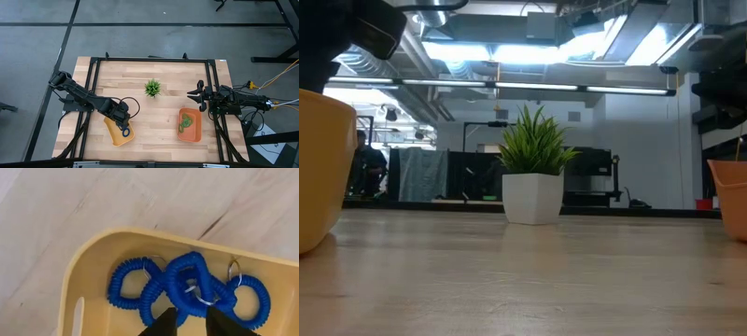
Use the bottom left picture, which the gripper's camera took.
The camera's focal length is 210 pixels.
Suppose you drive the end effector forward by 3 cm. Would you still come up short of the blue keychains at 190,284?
yes
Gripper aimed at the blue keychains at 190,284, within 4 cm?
yes
